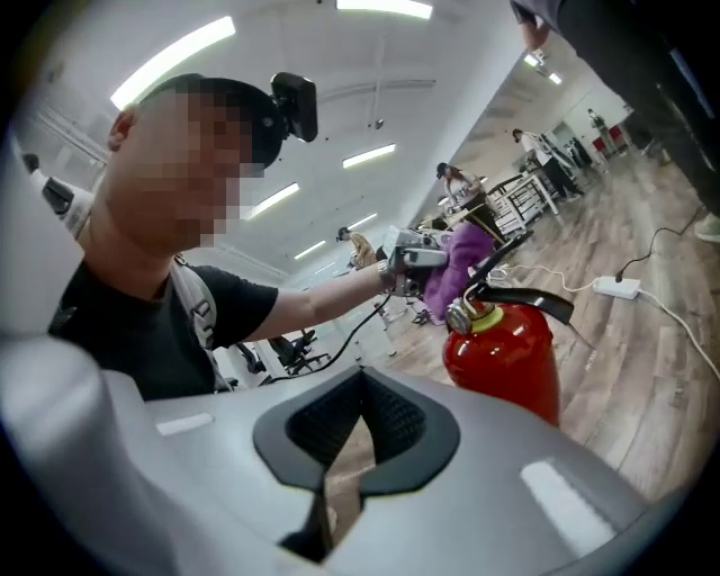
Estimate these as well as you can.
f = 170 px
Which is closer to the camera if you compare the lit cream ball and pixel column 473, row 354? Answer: I can't answer that: there isn't a lit cream ball in the photo.
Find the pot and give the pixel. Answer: This photo doesn't show any pot.
